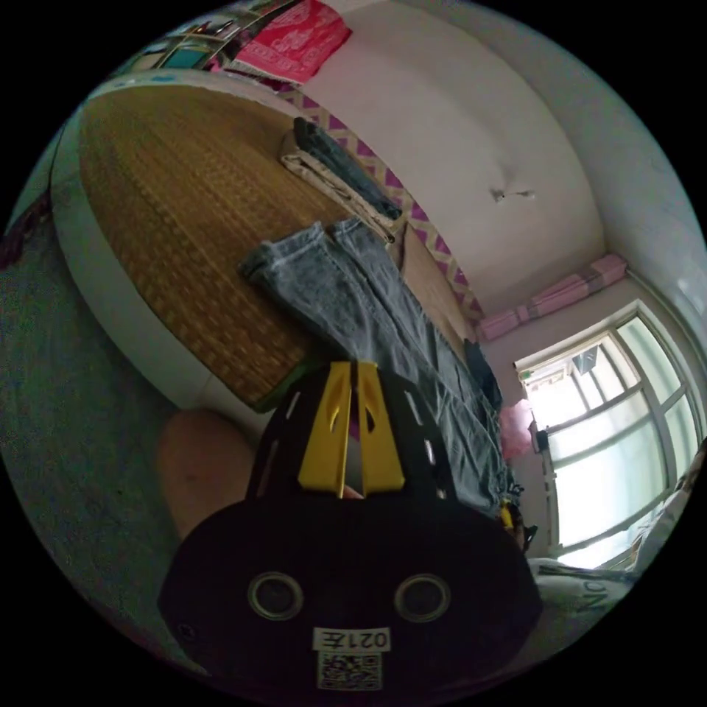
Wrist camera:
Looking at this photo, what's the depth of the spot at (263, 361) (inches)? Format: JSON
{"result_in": 7.3}
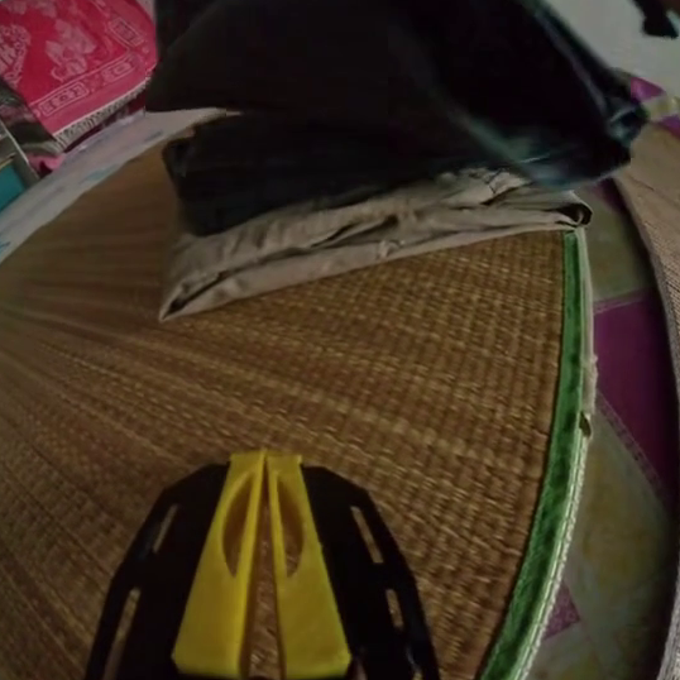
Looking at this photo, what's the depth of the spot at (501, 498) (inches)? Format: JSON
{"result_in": 6.8}
